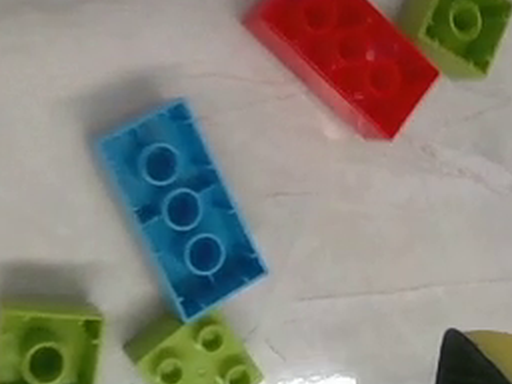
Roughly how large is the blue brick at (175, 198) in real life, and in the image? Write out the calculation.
True span ≈ 6.3 cm
Endpoints: (137, 120), (225, 298)
Apparent span = √((225 − 137)² + (298 − 120)²) = 199 px
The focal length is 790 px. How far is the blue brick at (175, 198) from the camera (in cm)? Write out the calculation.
Depth = focal length × true span ÷ apparent span = 790 × 6.3 ÷ 199 = 25.0 cm
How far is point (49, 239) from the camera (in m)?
0.26
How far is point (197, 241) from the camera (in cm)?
25.1
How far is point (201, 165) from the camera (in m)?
0.25
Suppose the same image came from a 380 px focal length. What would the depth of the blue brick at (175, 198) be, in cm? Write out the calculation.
Depth = focal length × true span ÷ apparent span = 380 × 6.3 ÷ 199 = 12.0 cm
